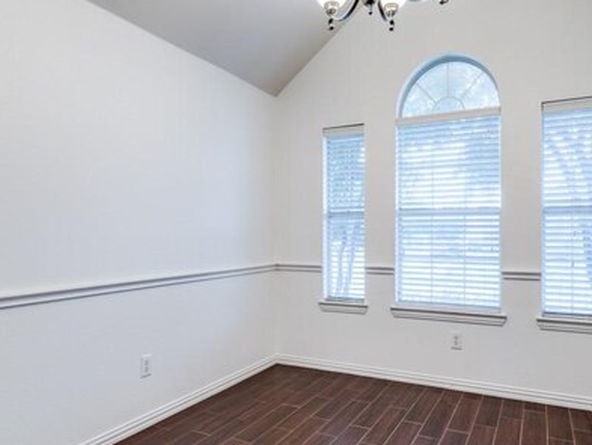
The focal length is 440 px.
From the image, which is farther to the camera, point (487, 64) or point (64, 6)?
point (487, 64)

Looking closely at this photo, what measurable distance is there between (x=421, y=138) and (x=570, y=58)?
1131 mm

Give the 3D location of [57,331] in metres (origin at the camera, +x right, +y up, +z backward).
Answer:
(-1.21, -0.56, -2.35)

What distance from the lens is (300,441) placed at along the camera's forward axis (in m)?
2.54

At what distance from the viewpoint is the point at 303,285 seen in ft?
13.0

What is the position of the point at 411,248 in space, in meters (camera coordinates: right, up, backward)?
(0.95, -0.21, -3.48)

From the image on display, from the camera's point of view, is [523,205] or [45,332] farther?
[523,205]

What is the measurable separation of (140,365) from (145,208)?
3.19 feet

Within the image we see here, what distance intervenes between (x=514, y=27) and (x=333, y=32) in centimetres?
143

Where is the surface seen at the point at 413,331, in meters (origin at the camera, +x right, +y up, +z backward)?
(0.94, -0.86, -3.39)

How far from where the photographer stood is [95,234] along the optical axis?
2555mm

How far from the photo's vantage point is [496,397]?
3.03 m

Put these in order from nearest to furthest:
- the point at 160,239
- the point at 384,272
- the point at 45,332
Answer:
the point at 45,332 < the point at 160,239 < the point at 384,272

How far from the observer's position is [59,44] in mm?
2394

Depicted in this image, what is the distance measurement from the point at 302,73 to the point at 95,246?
234 centimetres

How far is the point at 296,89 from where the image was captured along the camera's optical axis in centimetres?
398

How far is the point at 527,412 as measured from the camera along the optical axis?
2768 millimetres

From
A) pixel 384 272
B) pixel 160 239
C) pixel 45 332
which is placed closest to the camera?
pixel 45 332

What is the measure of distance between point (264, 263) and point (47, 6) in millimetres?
2366

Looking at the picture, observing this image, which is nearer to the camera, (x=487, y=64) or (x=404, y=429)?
(x=404, y=429)

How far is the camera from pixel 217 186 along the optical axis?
11.3 ft

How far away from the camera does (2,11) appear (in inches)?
85.0

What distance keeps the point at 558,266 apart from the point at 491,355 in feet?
2.60
